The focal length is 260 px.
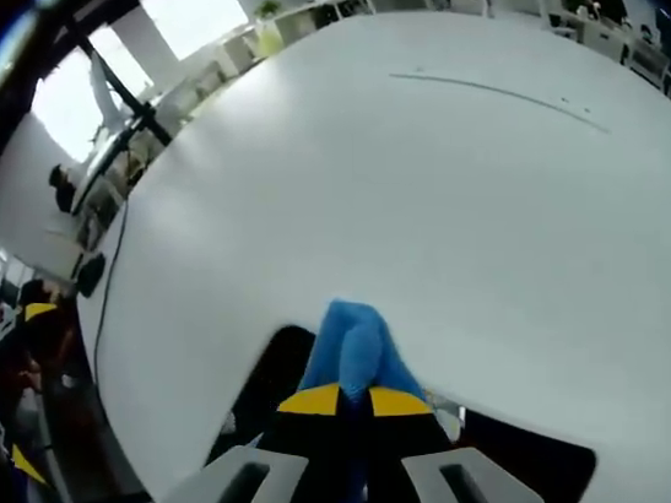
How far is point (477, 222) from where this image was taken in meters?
0.155

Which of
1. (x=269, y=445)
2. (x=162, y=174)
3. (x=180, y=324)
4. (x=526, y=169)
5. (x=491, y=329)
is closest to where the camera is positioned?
(x=269, y=445)

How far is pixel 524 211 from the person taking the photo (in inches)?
5.79

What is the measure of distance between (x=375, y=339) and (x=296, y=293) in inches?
2.89

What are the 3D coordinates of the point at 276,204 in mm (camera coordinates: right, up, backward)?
(-52, 42, -223)

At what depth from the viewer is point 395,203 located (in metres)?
0.183

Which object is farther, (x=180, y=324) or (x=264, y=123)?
(x=264, y=123)

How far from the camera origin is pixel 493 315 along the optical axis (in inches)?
4.90

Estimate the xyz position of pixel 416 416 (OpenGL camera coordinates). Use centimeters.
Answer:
(2.9, -5.8, -7.5)

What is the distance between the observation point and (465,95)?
9.08 inches

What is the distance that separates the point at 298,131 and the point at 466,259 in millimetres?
231

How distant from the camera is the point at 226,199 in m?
0.257

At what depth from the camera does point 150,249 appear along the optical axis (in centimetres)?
27.4

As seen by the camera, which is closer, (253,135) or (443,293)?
(443,293)

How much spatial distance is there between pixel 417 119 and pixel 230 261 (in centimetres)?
22.2

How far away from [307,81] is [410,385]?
439mm

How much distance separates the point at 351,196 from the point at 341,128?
0.104 meters

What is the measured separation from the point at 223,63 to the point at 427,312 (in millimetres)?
4995

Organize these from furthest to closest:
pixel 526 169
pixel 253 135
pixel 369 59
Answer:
pixel 369 59, pixel 253 135, pixel 526 169

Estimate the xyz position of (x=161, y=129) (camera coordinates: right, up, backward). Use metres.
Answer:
(-0.561, 0.405, -0.630)

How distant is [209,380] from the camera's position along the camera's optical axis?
0.526 ft

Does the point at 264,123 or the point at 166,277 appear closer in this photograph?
the point at 166,277

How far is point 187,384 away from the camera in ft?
0.539
